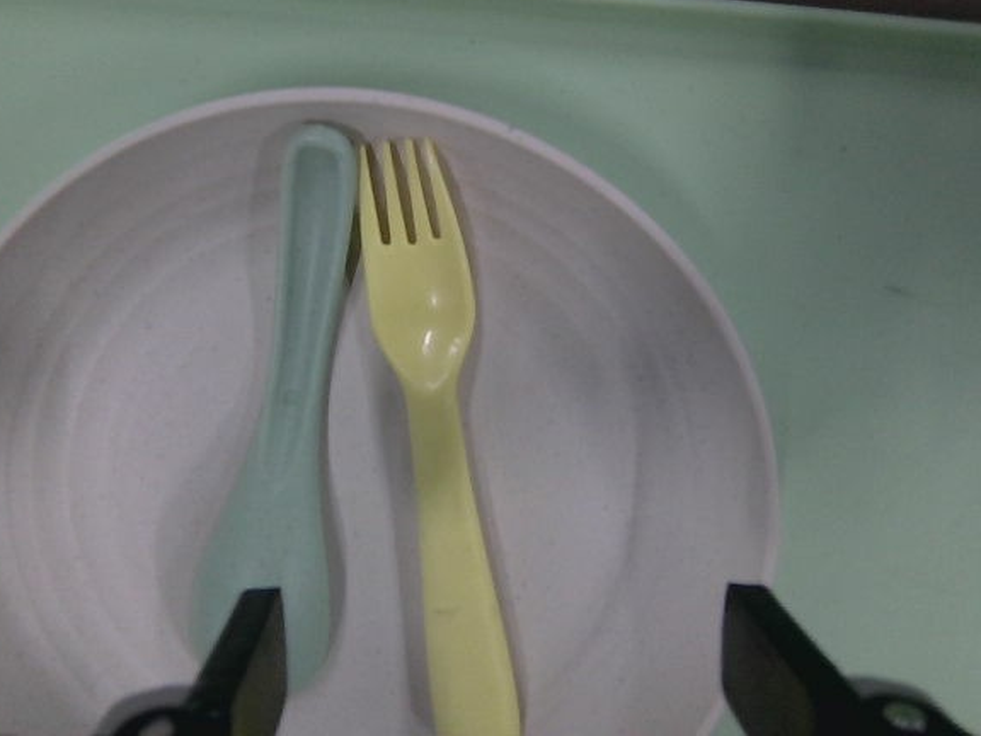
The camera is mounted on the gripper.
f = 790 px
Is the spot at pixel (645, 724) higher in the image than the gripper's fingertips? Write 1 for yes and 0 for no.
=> 0
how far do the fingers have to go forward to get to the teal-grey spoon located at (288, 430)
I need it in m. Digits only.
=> 0.043
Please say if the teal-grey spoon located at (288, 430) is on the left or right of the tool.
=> left
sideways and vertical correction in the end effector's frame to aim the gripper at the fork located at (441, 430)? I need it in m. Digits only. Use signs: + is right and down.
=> -0.012, -0.031
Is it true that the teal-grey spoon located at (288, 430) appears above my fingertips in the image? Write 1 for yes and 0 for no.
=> 1
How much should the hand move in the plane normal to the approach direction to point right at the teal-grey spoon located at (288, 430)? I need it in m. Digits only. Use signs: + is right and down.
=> -0.051, -0.029
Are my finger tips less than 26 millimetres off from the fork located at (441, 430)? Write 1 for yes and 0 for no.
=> 0
